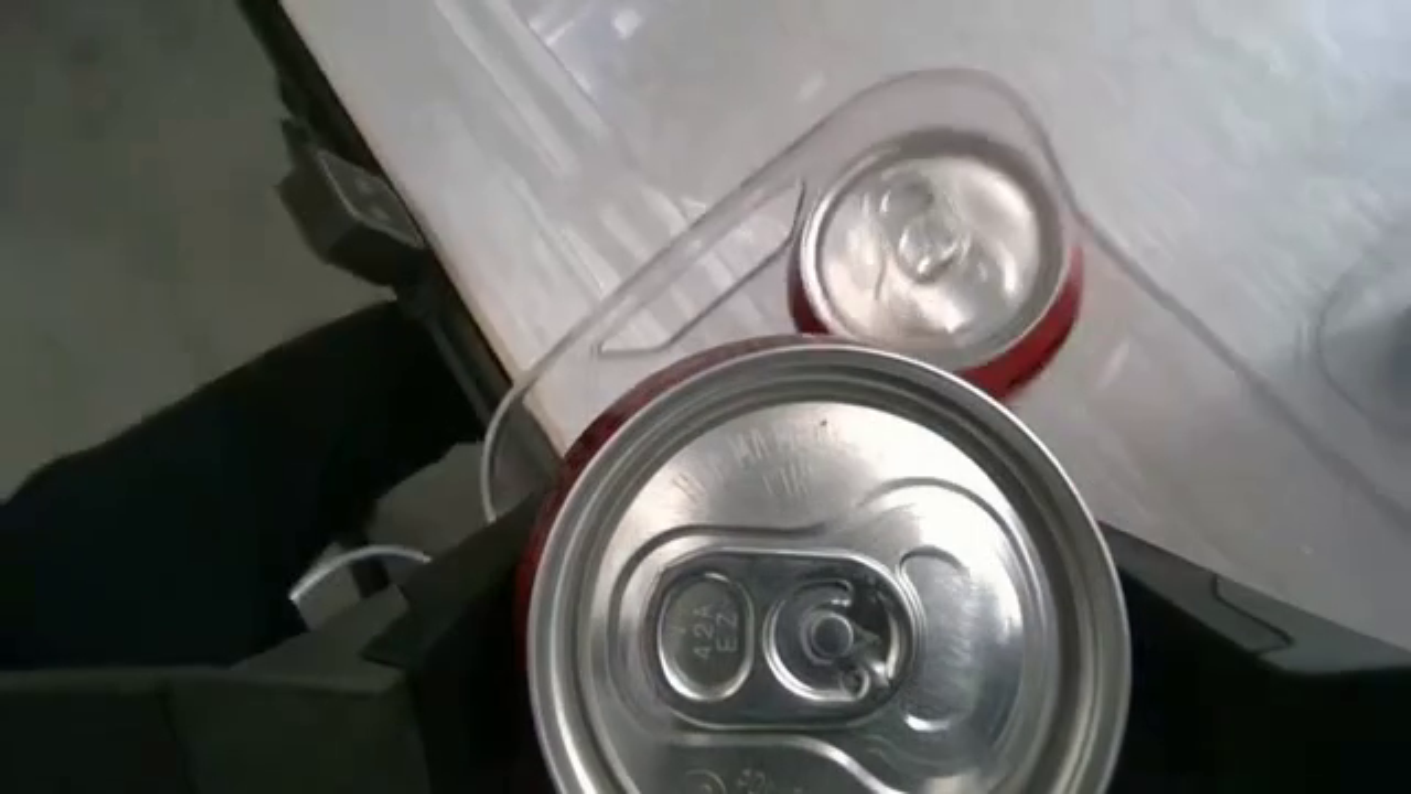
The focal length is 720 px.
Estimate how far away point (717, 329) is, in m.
0.298
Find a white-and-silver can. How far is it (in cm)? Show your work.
Pixel: (830, 616)
Endpoints: (528, 565), (1112, 565)
Size in the image = 1112 - 528 = 584 px
Real size ≈ 5.9 cm
Depth = focal length * real size / size in the image = 720 * 5.9 / 584 = 7.3 cm
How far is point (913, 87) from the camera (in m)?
0.293
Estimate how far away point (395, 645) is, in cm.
6.2
